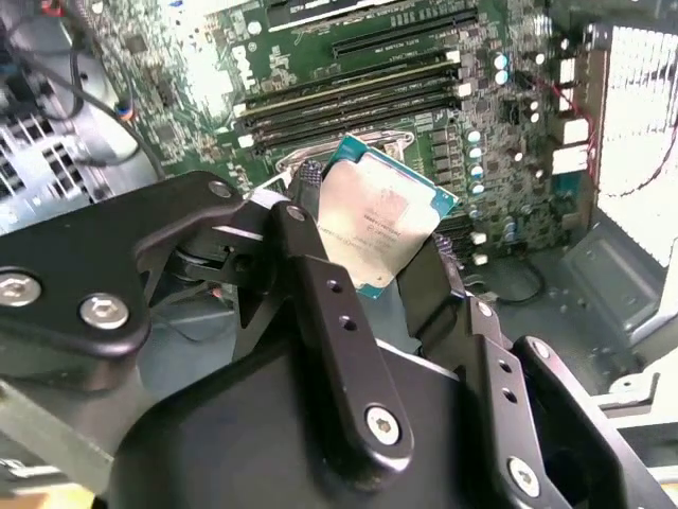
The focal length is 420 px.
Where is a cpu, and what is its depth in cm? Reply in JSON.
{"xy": [378, 225], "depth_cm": 14.6}
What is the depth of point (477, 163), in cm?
30.7
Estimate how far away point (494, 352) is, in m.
0.096
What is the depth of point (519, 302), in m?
0.306
